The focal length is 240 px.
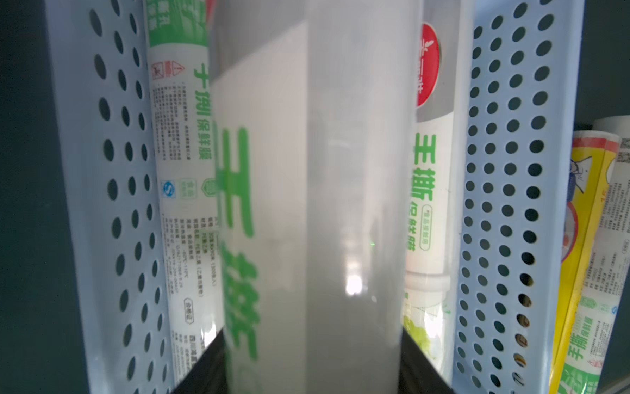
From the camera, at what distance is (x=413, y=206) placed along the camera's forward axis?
176mm

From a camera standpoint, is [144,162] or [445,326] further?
[445,326]

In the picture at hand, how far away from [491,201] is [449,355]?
11.9cm

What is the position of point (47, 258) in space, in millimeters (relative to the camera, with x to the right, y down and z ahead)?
(-168, 36, 148)

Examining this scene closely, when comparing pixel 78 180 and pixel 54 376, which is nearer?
pixel 78 180

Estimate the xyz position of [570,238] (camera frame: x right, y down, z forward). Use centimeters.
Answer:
(25.7, 3.9, 24.1)

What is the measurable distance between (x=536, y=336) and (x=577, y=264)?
0.459ft

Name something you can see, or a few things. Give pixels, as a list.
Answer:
- white roll (309,205)

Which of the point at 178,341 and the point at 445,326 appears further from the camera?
the point at 445,326

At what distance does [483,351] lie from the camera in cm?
20.4

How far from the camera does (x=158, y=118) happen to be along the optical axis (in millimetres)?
119

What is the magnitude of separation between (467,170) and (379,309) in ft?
0.62

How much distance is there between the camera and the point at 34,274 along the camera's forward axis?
14.8 cm

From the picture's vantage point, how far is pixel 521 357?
18.1 cm

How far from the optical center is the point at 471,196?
203 mm

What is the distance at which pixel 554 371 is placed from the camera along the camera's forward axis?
255 mm

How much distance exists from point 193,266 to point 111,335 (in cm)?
3.8

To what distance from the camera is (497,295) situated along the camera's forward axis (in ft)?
0.62
